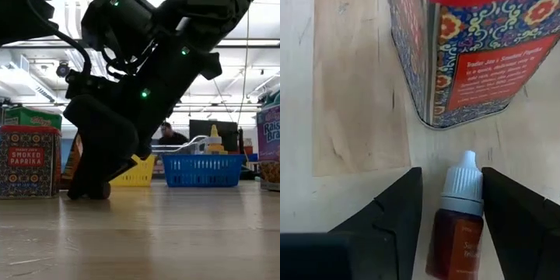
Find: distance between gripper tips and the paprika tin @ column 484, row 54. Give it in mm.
57
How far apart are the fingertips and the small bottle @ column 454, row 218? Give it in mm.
25
